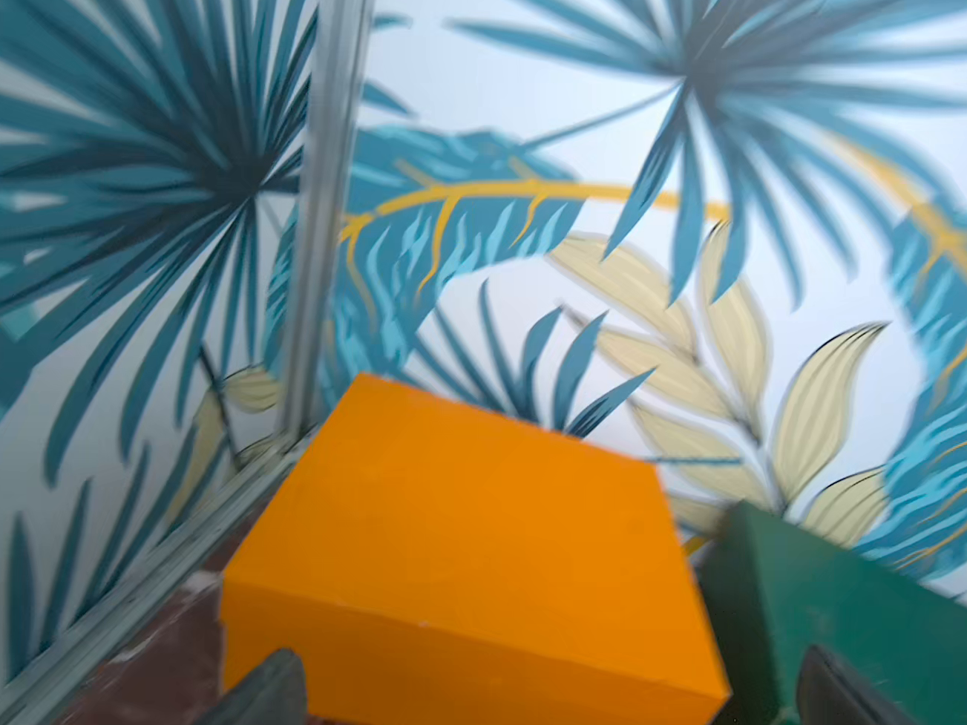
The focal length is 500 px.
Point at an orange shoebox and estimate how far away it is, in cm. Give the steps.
Position in the image: (462, 563)
Edges: (260, 518), (720, 663)
Span in the image = sqrt((720 - 260)**2 + (663 - 518)**2) = 482 px
Physical span ~ 33.8 cm
Depth = focal length * physical span / span in the image = 500 * 33.8 / 482 = 35.1 cm
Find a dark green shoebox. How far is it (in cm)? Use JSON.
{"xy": [794, 594], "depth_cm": 46.6}
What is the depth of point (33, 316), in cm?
28.2
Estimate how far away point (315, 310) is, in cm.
56.1
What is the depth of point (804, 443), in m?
0.583
